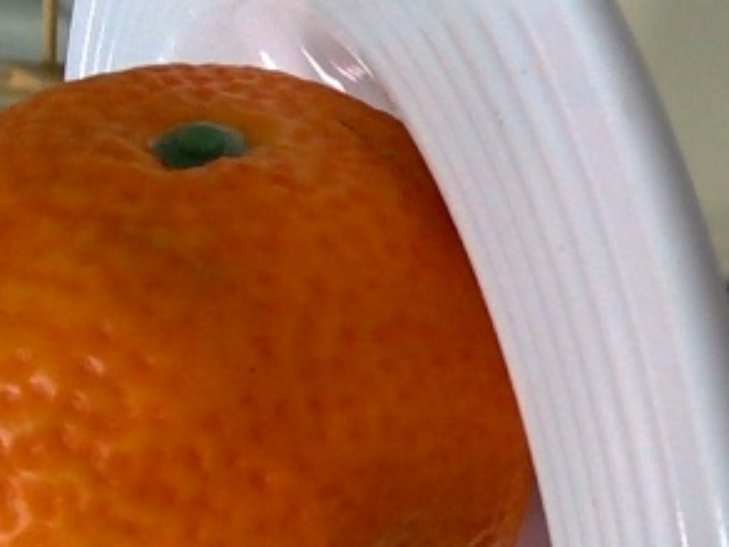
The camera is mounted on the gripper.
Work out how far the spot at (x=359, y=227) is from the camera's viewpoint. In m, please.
~0.092 m.
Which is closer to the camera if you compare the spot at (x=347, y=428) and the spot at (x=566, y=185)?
The spot at (x=566, y=185).
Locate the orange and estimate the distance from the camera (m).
(x=172, y=411), 0.081 m
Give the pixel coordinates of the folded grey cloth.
Not in this picture.
